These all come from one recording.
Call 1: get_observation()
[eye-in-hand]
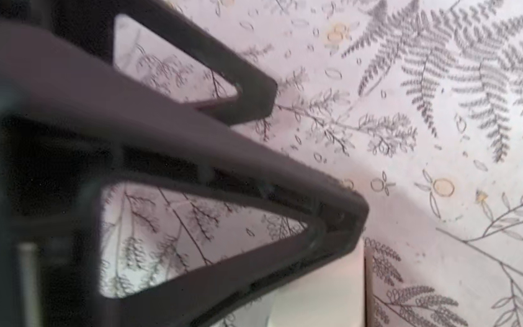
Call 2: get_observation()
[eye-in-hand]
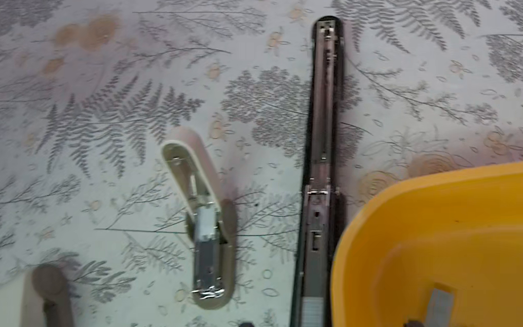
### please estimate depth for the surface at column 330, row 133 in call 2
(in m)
0.235

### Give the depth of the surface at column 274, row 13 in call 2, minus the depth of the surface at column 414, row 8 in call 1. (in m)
0.103

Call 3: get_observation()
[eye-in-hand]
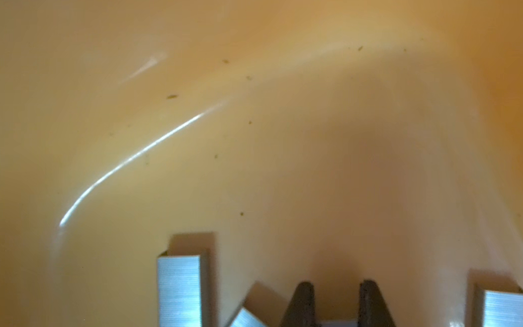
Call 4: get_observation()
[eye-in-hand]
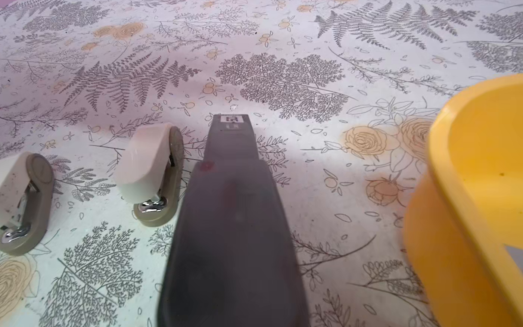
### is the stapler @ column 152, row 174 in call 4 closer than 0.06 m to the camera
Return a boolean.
False

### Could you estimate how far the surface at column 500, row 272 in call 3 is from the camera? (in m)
0.088

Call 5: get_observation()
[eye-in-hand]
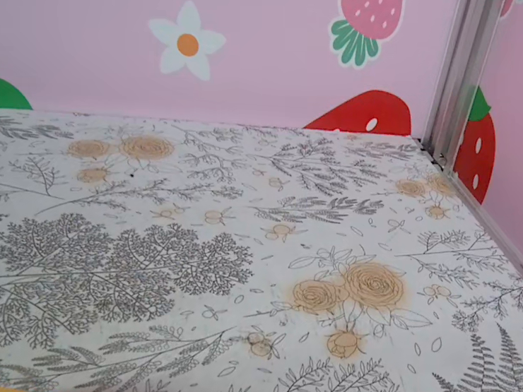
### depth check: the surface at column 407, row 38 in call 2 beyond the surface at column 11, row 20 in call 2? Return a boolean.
False

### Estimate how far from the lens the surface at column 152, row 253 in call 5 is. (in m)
0.308

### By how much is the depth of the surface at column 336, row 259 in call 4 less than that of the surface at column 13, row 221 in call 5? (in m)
0.187

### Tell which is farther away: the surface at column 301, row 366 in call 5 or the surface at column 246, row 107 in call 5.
surface at column 246, row 107 in call 5

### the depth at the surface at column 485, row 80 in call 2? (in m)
0.238

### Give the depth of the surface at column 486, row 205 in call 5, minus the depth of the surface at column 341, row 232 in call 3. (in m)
0.366

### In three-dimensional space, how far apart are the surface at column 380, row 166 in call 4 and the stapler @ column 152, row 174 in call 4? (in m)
0.142

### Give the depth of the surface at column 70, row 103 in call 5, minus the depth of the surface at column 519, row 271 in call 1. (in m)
0.356

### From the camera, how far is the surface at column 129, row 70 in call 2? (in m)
0.364

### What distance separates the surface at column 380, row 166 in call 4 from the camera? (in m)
0.173

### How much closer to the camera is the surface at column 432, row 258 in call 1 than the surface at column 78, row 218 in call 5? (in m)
0.183

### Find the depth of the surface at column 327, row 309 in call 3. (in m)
0.102

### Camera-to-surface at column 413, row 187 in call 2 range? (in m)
0.164

